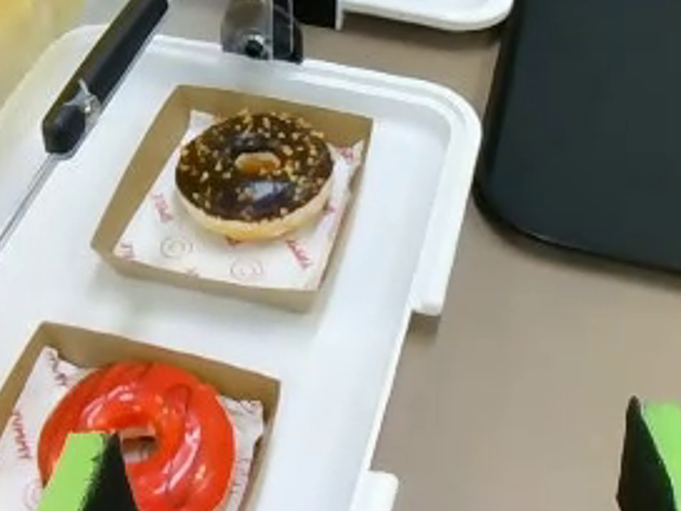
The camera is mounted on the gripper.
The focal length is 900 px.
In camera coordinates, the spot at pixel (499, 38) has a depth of 669 millimetres.
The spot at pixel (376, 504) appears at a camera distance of 400 millimetres.
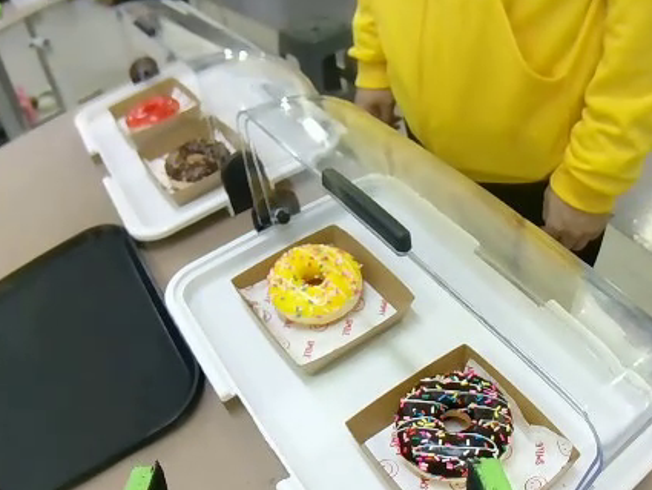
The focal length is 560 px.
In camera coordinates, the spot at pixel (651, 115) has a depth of 500 millimetres.
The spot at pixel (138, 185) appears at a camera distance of 805 millimetres.
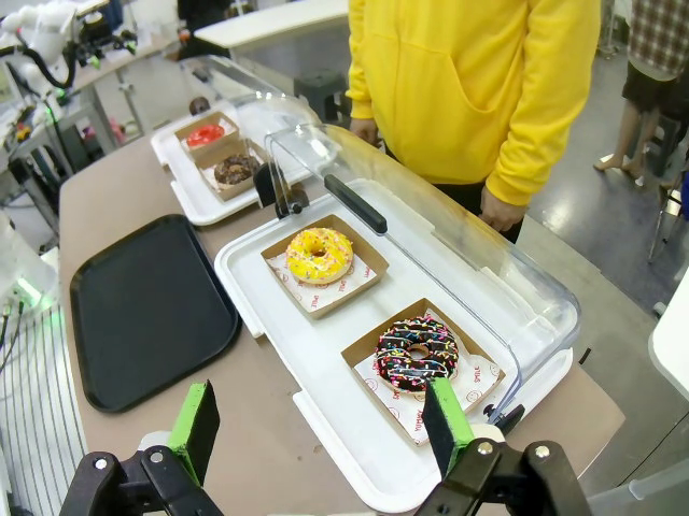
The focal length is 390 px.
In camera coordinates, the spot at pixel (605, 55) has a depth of 2869 millimetres.
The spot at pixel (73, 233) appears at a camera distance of 766 millimetres.
